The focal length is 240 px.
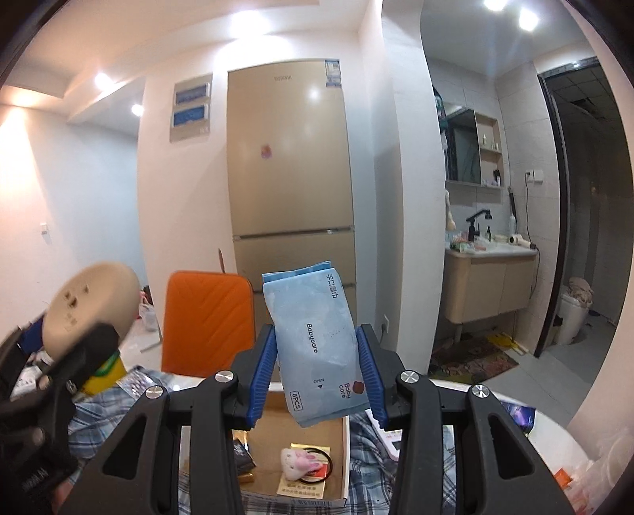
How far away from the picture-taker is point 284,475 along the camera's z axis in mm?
221

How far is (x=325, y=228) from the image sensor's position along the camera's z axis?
3.279 feet

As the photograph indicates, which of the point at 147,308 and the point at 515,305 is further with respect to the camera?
the point at 147,308

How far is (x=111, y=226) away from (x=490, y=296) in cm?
389.7

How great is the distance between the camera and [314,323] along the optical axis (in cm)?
11.5

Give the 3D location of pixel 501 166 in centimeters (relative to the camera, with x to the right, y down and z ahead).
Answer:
(145.0, -79.7, 138.4)

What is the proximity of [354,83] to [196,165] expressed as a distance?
1203 millimetres

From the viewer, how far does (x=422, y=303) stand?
1183mm

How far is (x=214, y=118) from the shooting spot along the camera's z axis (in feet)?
4.25

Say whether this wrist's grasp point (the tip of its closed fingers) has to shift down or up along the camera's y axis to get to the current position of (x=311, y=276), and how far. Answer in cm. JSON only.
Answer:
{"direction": "up", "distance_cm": 3.2}

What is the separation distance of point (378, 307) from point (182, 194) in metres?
1.54

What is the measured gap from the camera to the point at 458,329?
1623mm

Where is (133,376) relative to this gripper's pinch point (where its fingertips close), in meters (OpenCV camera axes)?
(-0.388, 0.193, 0.237)

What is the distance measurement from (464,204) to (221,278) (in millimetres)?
1656

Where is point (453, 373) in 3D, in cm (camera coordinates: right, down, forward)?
(92.3, 71.5, 134.3)

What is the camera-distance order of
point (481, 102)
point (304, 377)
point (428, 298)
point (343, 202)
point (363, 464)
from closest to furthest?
point (304, 377) → point (363, 464) → point (343, 202) → point (428, 298) → point (481, 102)

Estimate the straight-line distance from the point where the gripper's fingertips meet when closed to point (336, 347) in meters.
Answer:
0.02

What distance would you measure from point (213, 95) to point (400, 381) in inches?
72.67

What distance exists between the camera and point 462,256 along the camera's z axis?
3.616 feet

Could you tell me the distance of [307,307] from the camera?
0.12m

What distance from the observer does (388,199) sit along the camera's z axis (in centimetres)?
125.5

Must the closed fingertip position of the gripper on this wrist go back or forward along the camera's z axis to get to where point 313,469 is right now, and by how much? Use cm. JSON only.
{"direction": "forward", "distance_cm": 9.4}

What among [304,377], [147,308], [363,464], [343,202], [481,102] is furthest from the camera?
[147,308]

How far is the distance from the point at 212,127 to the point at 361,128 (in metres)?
0.99

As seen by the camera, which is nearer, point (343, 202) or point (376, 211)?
point (343, 202)

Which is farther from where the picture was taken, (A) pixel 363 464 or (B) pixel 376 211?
(B) pixel 376 211

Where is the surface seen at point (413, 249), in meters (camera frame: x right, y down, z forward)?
(0.467, -0.087, 1.112)
